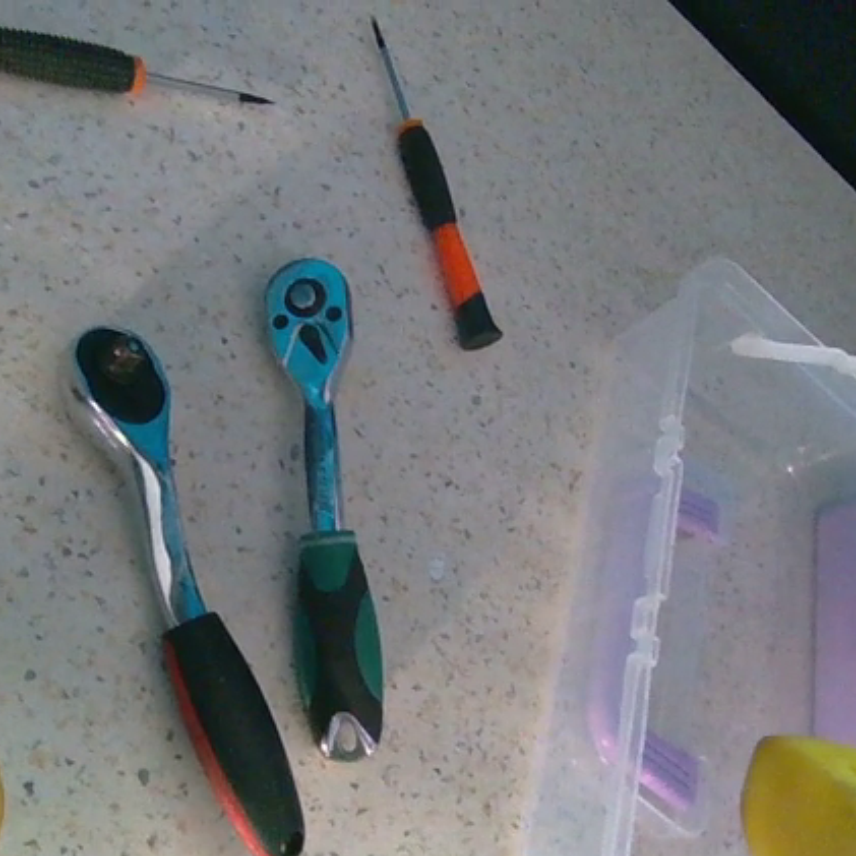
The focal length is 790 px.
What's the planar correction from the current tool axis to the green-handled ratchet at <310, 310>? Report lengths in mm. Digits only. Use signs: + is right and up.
(-19, +10)
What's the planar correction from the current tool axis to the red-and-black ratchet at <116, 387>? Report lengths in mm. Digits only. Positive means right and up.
(-67, +2)
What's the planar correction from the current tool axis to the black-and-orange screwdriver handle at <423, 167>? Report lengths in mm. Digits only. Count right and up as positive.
(+20, +44)
